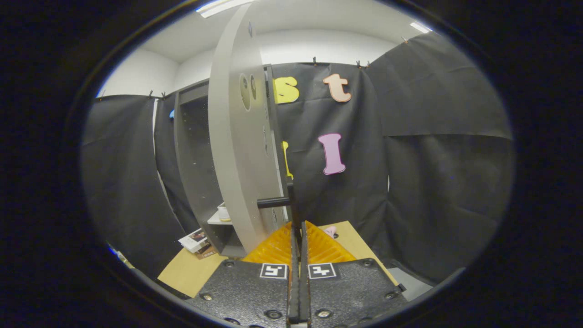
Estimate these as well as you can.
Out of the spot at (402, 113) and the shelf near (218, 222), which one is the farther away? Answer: The spot at (402, 113) lies farther out.
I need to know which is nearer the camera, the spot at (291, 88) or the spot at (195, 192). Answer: The spot at (195, 192), I think.
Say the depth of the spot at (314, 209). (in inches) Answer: It's roughly 41.0 in from the lens.
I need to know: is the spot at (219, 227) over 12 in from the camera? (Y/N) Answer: Y
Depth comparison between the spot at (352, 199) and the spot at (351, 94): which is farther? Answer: The spot at (352, 199) is further away.
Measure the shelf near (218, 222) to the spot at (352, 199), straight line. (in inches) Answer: approx 35.9 in
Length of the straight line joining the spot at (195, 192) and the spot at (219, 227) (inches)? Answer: Around 9.9 in.
